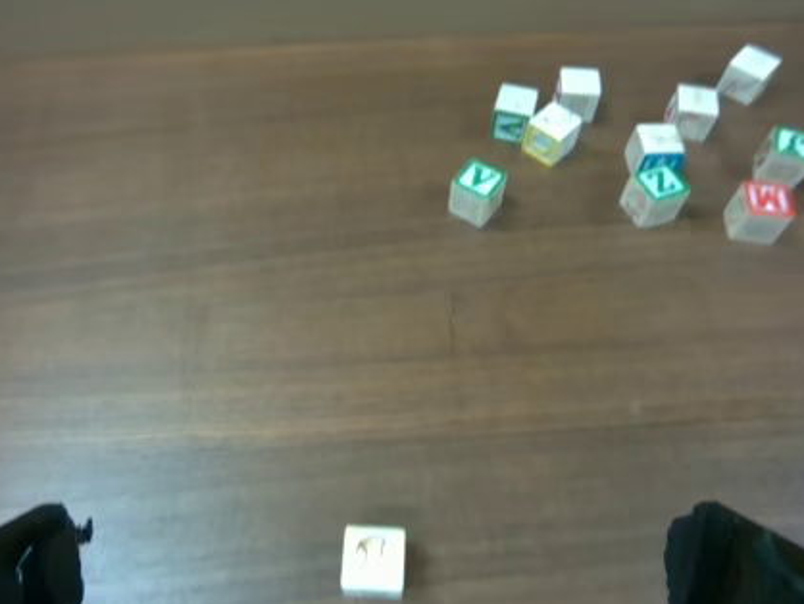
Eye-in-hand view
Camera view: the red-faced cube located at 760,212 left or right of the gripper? Going by the photo, right.
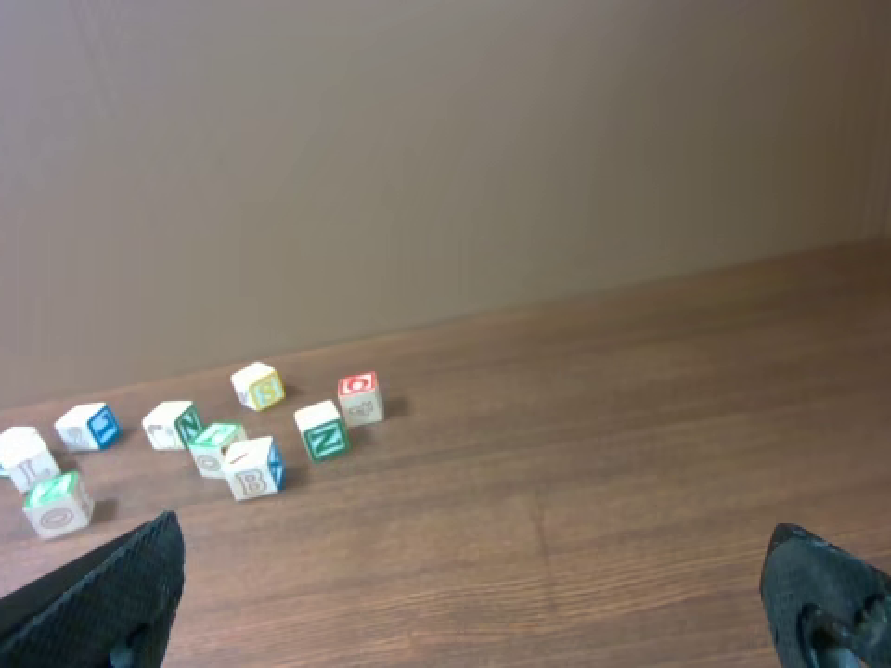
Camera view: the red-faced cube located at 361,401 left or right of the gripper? Going by the photo, left.
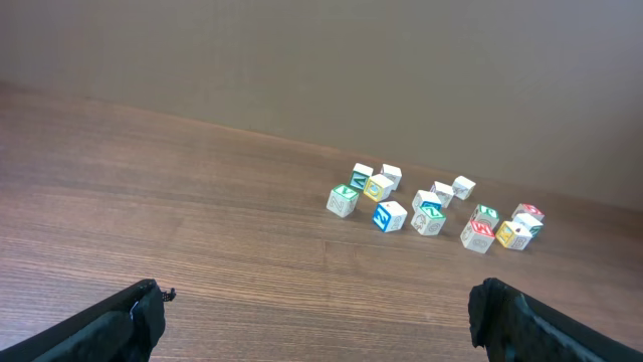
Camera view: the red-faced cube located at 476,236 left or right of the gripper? Going by the photo, right.
